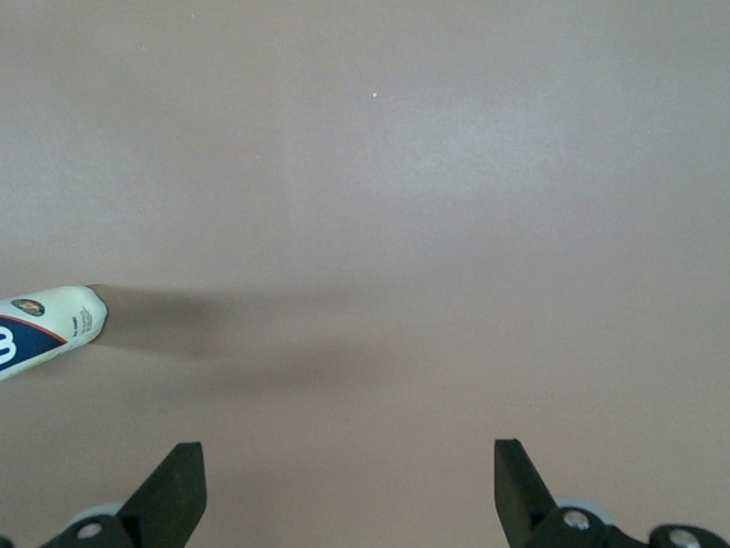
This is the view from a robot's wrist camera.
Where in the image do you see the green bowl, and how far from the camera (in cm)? I don't see a green bowl.
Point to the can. (x=29, y=331)
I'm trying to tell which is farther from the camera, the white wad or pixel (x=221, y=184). I can't answer that: there isn't a white wad in the photo.
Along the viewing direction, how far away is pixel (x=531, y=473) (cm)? About 12cm from the camera.
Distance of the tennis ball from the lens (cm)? I don't see any tennis ball in this image.
